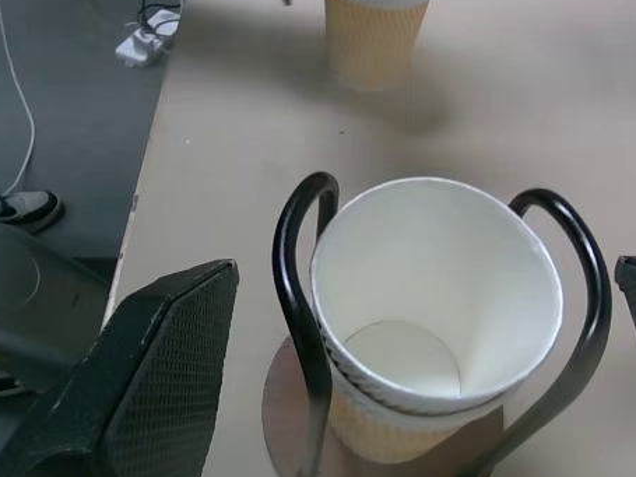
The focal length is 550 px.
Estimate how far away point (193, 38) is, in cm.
37.4
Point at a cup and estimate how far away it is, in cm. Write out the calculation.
Pixel: (375, 14)
Endpoints: (326, 4), (427, 4)
Apparent size = 427 - 326 = 101 px
Physical size ≈ 5.9 cm
Depth = focal length × physical size / apparent size = 550 × 5.9 / 101 = 32.1 cm
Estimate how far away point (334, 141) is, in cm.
33.6
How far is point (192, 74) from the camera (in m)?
0.353
